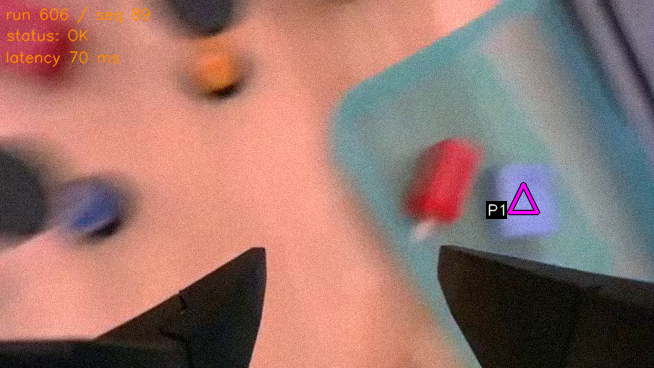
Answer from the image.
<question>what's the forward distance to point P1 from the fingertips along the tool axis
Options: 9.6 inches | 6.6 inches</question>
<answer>6.6 inches</answer>
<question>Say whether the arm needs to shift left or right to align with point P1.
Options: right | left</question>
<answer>right</answer>
